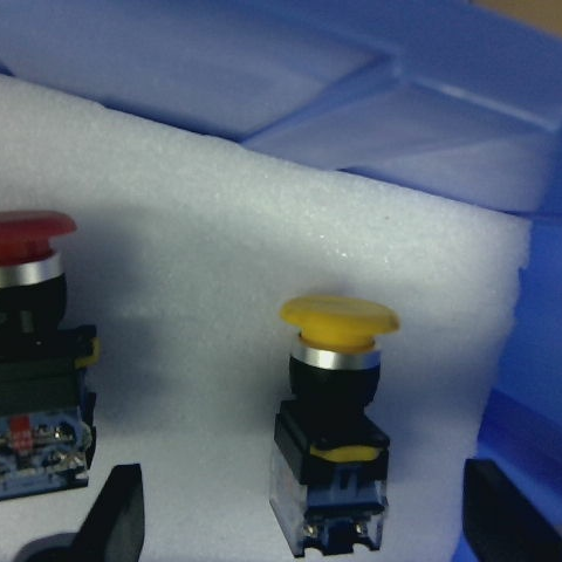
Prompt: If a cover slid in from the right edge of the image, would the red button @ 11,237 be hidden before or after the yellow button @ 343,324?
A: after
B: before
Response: A

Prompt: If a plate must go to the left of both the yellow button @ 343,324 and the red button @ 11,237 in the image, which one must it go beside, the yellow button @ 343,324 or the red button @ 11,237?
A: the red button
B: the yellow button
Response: A

